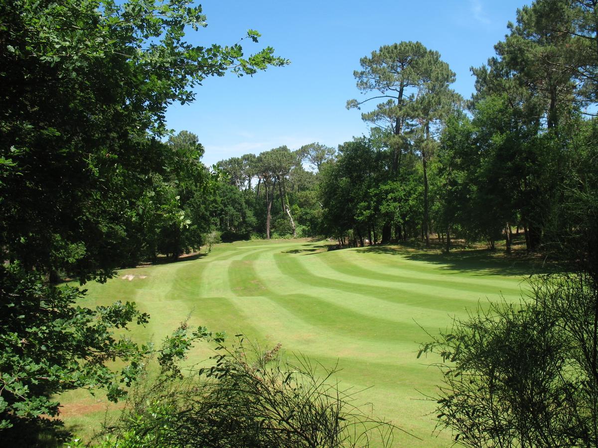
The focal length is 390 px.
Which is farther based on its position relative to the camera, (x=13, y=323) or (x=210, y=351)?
(x=210, y=351)

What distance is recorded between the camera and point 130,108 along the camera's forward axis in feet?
15.1

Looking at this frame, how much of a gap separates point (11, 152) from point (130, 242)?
1981 millimetres

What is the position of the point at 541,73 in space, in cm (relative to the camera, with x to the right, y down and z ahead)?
(1485, -919, 2402)

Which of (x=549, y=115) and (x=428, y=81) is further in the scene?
(x=428, y=81)

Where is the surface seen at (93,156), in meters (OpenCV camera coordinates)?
(-2.20, -0.73, 4.20)

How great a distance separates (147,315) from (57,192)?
2275 millimetres

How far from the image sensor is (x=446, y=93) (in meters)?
37.7

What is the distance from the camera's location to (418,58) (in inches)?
1414

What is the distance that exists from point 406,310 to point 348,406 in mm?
8826

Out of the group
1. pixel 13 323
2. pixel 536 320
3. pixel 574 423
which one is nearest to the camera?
pixel 574 423

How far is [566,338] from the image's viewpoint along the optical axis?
3.48m

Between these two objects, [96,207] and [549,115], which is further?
[549,115]

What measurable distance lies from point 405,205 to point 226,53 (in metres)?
34.4

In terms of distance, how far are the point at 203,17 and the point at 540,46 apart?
25.2 meters

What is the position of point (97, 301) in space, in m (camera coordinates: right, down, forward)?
(-9.33, 3.59, 18.22)

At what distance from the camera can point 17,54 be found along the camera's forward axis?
3857mm

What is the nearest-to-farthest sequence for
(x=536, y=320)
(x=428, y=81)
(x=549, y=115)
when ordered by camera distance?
(x=536, y=320)
(x=549, y=115)
(x=428, y=81)

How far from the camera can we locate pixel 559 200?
4.36m

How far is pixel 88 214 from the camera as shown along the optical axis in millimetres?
5016

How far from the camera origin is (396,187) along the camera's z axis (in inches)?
1491

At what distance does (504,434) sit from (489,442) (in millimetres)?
1158

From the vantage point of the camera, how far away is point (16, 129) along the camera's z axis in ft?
13.5
